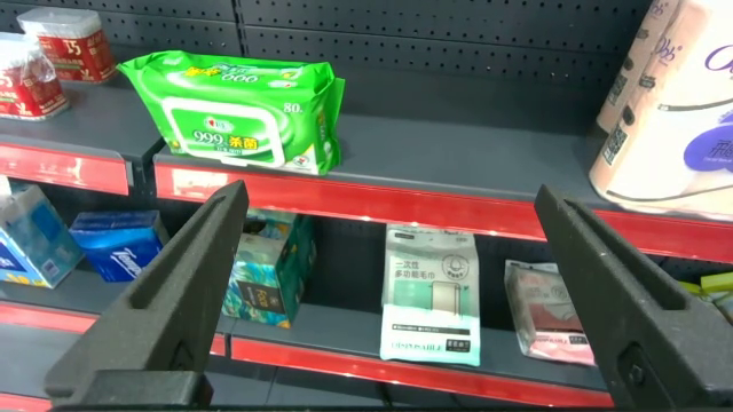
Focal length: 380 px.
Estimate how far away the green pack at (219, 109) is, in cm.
34.4
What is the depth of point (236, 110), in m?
0.321
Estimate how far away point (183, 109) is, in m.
0.330
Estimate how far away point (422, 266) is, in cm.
66.2
